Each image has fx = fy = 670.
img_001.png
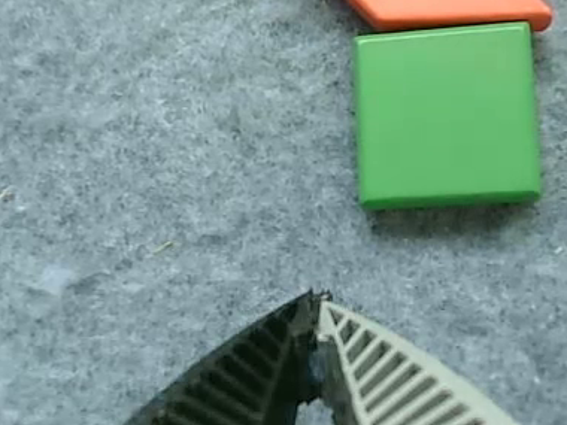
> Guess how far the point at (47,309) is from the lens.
Looks like 15.5 cm.
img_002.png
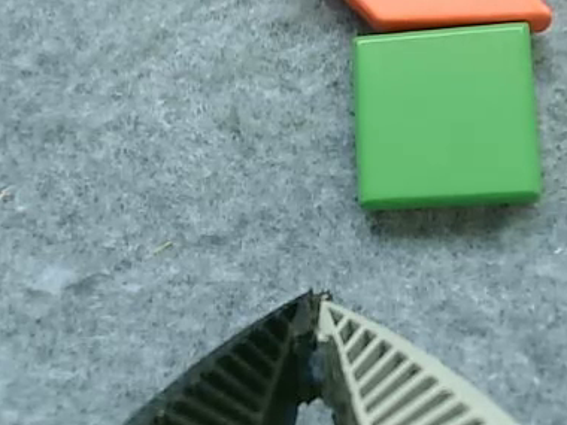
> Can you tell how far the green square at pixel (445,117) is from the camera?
12.7 cm or so.
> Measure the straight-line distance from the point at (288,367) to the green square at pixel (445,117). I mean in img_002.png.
Around 5.6 cm.
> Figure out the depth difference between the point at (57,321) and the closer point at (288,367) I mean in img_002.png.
The gap is 4.2 cm.
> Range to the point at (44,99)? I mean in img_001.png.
The depth is 16.2 cm.
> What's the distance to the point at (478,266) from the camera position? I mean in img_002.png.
About 13.2 cm.
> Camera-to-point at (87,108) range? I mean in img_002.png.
I'd estimate 15.9 cm.
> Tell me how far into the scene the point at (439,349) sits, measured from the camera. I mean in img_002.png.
13.2 cm, roughly.
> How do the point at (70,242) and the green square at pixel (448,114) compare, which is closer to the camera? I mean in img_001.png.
The green square at pixel (448,114) is closer.
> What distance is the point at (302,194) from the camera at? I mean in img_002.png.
Close to 14.3 cm.
